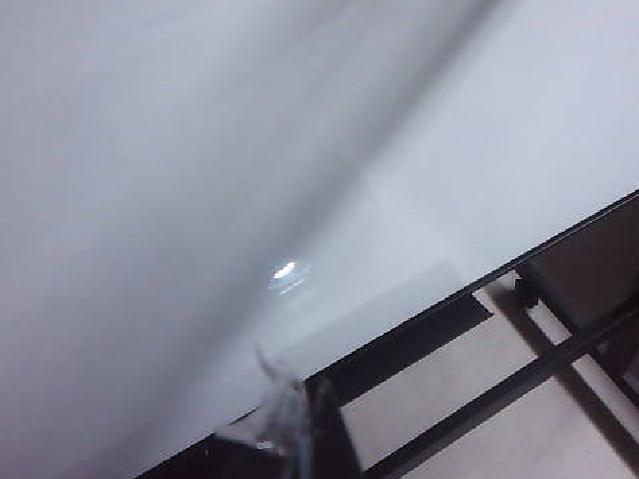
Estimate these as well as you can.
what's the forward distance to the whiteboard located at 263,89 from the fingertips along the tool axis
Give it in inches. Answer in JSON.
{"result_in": 9.3}

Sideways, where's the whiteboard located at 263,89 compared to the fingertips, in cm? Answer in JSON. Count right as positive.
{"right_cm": -4.7}

